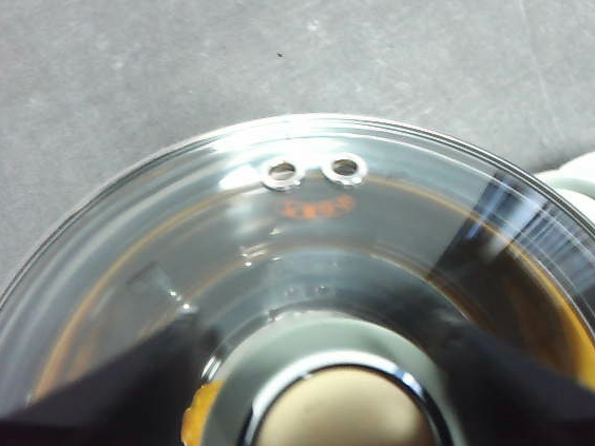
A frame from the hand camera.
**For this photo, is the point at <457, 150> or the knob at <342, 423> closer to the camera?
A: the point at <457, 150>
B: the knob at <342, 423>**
B

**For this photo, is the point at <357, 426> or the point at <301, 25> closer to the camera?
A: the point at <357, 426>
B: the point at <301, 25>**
A

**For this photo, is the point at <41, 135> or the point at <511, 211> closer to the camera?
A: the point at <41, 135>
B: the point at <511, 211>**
B

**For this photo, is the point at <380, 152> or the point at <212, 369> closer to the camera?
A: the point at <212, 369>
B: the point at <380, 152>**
A

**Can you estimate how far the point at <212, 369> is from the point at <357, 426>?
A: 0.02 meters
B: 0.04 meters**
B

